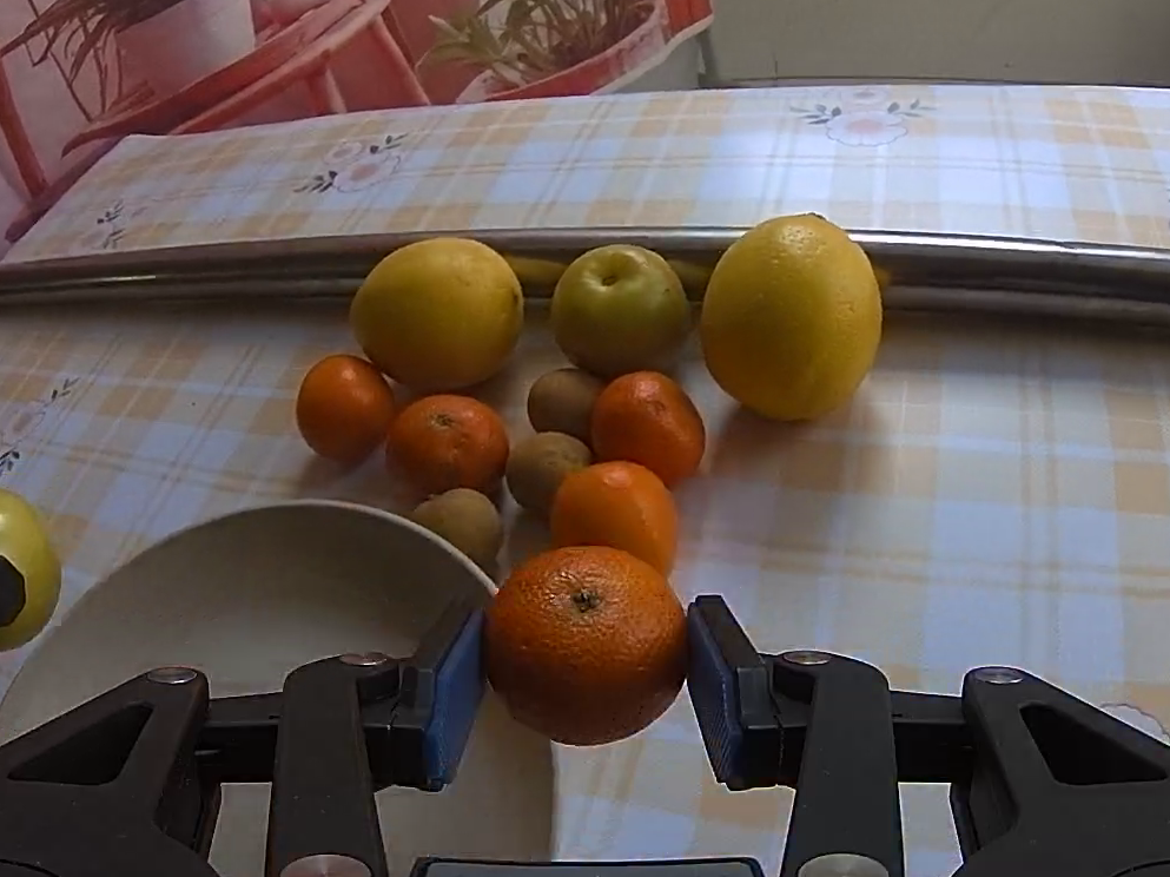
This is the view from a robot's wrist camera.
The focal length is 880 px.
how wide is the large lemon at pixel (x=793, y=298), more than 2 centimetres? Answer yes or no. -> Yes.
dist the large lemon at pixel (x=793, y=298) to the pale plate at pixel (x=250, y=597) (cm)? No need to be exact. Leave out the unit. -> 19
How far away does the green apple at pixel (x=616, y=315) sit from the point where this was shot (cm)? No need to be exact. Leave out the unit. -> 28
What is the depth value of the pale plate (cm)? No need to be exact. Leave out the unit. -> 27
